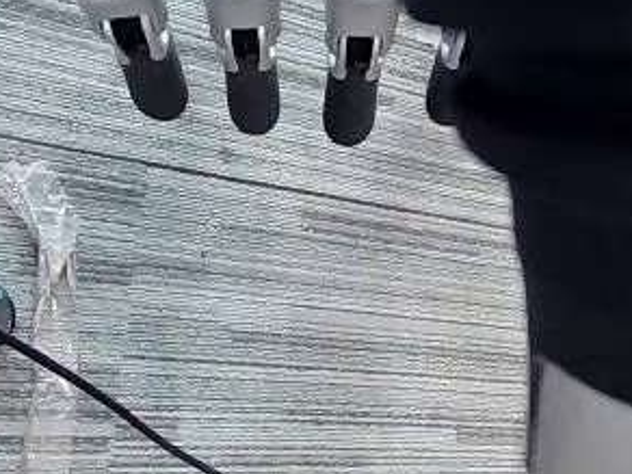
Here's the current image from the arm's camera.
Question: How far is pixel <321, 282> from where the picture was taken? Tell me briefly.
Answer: The estimated depth of pixel <321, 282> from the camera is 635 mm.

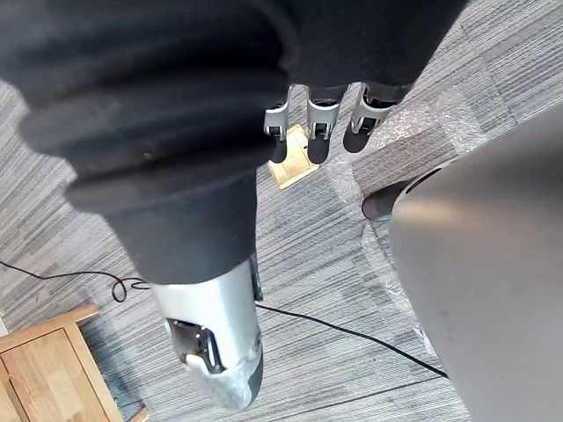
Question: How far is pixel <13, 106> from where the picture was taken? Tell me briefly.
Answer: The estimated depth of pixel <13, 106> from the camera is 1034 mm.

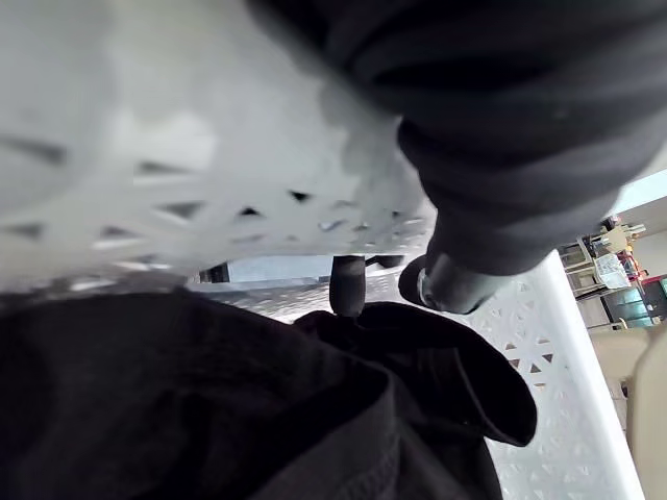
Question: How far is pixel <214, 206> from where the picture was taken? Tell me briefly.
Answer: The estimated depth of pixel <214, 206> from the camera is 66 mm.

